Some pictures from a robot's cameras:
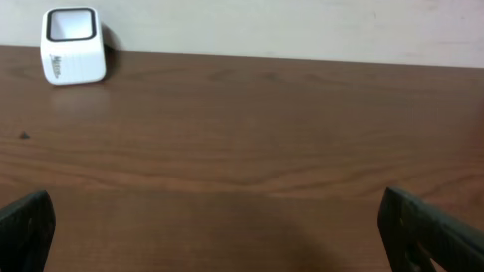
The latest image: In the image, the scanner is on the left.
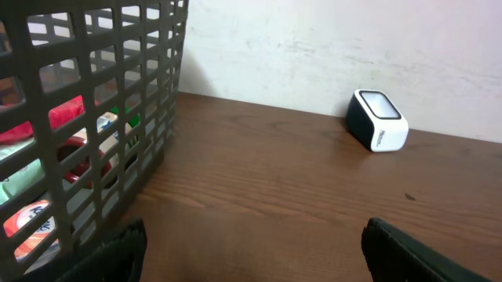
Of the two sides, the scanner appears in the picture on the right.
